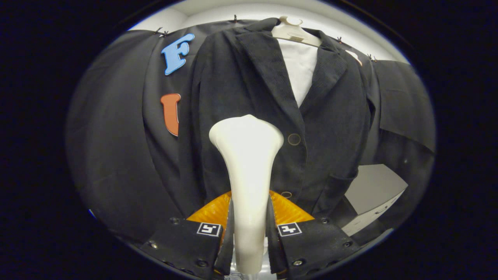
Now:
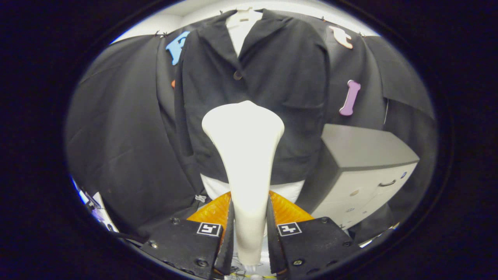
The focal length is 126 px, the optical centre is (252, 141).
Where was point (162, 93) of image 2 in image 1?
[148, 109]
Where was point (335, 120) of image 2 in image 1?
hidden
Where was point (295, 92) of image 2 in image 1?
[345, 156]
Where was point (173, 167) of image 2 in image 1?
[160, 194]
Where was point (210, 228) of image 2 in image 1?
on the gripper
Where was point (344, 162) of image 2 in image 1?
[360, 204]
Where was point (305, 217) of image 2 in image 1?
on the gripper
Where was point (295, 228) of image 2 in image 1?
on the gripper
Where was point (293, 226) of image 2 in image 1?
on the gripper
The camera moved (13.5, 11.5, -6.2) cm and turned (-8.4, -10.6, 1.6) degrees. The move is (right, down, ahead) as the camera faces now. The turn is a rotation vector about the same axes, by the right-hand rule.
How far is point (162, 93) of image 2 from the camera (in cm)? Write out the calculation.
In image 1: (148, 109)
Lens distortion: too large to triangulate
Depth: about 70.6 cm
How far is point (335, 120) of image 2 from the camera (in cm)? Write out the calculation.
In image 1: hidden, so can't triangulate
Depth: about 72.2 cm
